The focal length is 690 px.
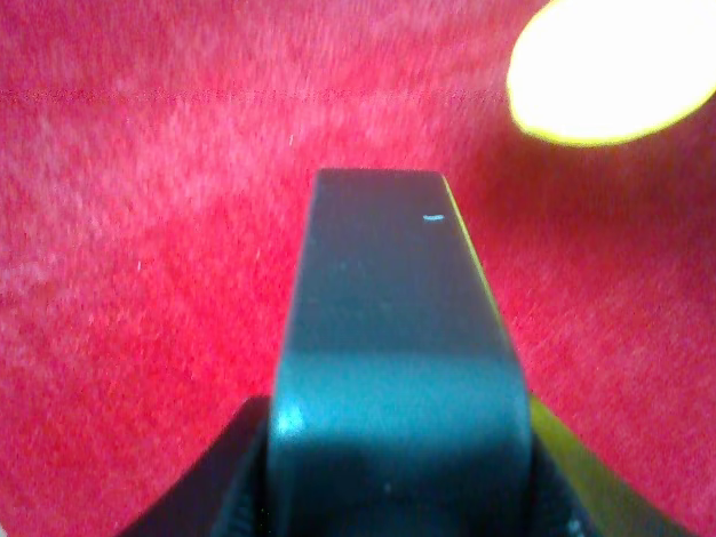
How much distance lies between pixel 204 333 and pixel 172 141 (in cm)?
9.4

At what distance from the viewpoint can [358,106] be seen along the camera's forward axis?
0.308 metres

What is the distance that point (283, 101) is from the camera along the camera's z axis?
30.9 centimetres

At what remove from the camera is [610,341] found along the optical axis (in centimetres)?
33.5

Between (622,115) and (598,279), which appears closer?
(622,115)

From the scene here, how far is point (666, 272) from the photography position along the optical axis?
32.4 centimetres

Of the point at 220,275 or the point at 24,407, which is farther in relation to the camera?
the point at 24,407

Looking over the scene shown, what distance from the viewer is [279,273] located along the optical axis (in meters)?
0.334

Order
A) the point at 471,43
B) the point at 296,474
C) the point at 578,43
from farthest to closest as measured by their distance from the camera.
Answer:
the point at 471,43
the point at 578,43
the point at 296,474

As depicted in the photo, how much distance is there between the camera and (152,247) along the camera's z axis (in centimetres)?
33.3

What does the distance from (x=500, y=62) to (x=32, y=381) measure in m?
0.275

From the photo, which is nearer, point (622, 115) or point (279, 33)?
point (622, 115)

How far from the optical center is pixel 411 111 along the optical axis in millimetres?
307

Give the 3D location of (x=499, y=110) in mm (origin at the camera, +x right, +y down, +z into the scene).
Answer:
(62, -69, 305)

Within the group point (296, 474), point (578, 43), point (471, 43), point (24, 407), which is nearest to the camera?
point (296, 474)

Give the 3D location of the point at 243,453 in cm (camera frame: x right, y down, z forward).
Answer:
(-1.6, 2.6, 9.7)

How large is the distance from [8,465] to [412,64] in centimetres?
29.3

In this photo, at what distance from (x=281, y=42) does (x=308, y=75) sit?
18 mm

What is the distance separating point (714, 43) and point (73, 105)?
26.2 cm

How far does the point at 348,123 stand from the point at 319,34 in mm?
39

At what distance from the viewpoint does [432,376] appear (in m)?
0.095

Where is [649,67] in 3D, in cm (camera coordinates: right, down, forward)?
(10.3, -7.1, 24.8)

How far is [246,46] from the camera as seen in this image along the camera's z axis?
0.303 m
